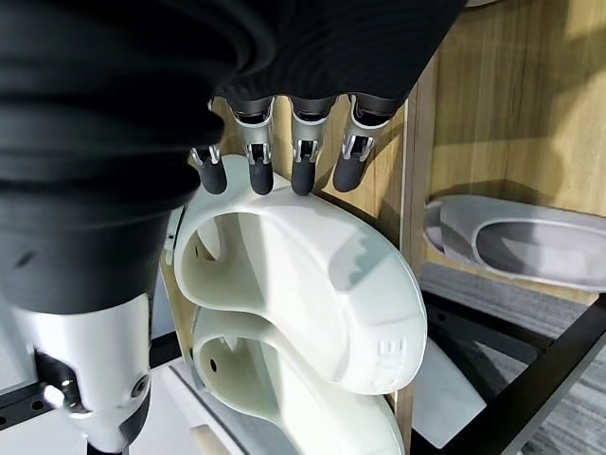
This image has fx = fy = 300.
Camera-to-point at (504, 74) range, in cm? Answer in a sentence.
It's roughly 38.2 cm from the lens.

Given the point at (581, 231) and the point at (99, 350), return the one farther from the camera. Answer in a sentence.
The point at (581, 231) lies farther out.

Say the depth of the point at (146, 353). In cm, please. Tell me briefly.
Roughly 7.9 cm from the viewpoint.

